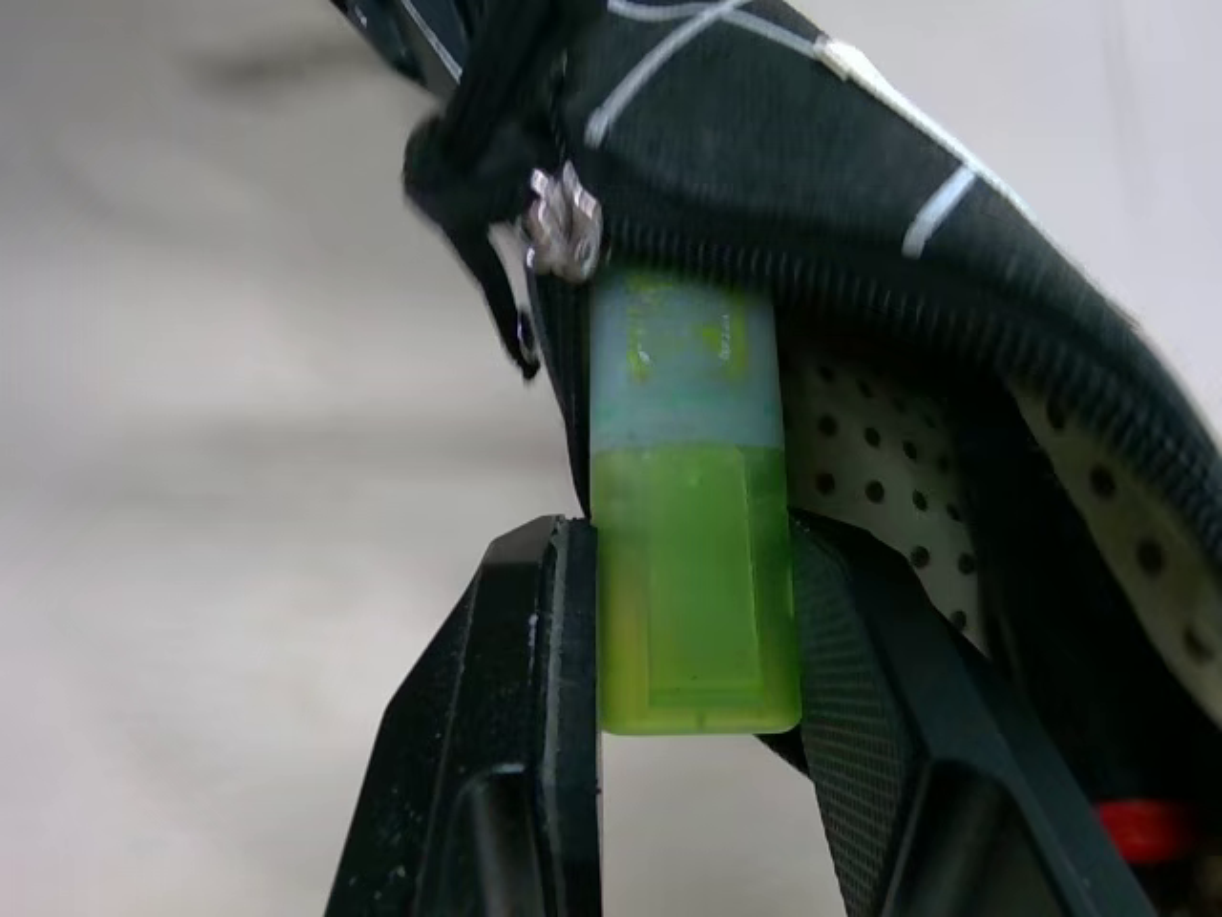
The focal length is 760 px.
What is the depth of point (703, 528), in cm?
8.8
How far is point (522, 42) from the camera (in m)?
0.085
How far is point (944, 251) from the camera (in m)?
0.077
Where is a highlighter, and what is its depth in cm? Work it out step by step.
Pixel: (688, 554)
Opposite edges: (680, 277), (701, 733)
Span in pixels = sqrt((701 - 680)^2 + (733 - 277)^2) = 456 px
Real span ≈ 5.4 cm
Depth = focal length * real span / span in pixels = 760 * 5.4 / 456 = 9.0 cm
